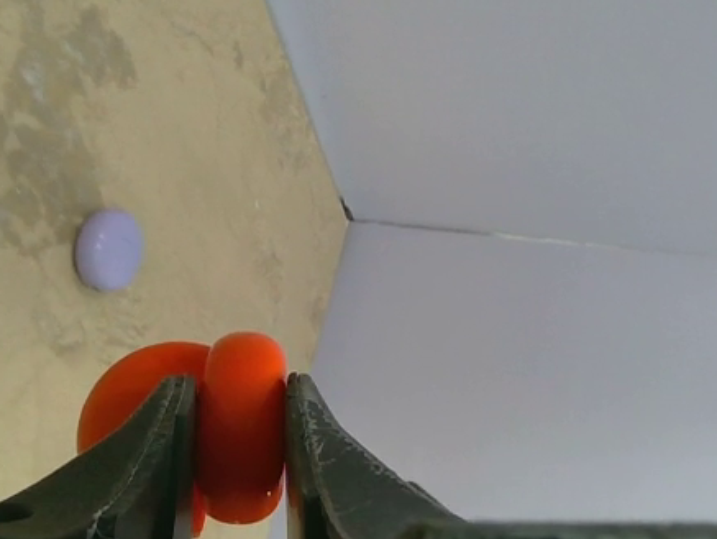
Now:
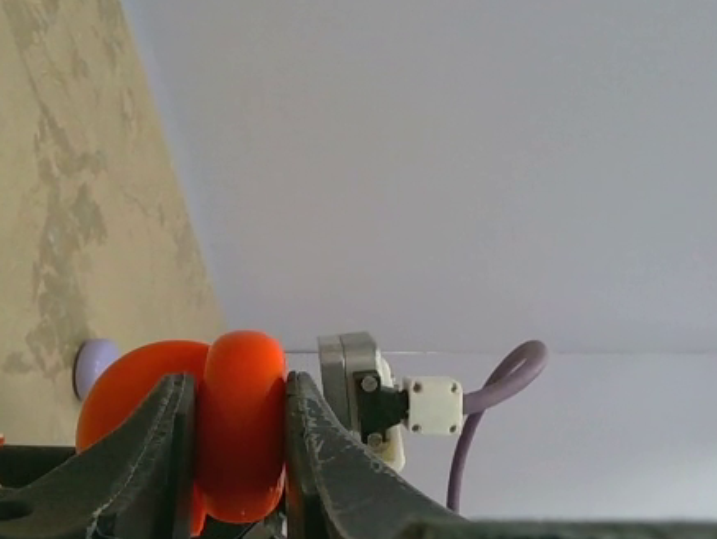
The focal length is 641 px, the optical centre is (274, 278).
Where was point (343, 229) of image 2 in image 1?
[483, 81]
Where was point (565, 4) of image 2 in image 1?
out of view
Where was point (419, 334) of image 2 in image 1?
[576, 221]
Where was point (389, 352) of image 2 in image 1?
[535, 239]
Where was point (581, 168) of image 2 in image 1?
out of view
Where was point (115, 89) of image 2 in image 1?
out of view
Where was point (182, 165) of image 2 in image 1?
out of view
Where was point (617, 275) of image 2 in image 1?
out of view
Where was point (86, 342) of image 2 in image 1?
[96, 212]
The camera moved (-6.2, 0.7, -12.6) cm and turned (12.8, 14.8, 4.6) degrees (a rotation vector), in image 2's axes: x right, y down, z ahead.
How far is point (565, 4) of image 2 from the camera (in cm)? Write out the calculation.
In image 1: out of view, so can't triangulate
Estimated depth ≈ 55.3 cm
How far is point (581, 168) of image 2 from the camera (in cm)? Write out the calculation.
In image 1: out of view, so can't triangulate
Estimated depth ≈ 70.2 cm
